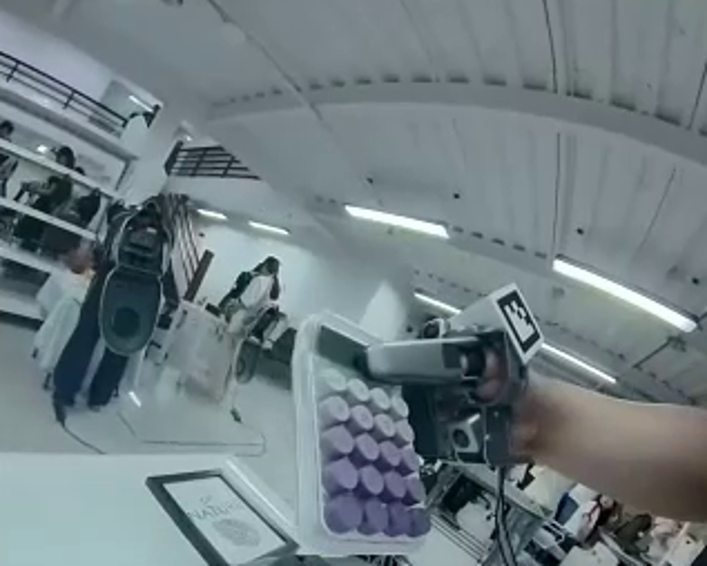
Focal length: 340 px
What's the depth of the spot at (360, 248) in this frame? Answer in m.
4.928
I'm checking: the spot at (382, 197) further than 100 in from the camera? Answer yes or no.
yes
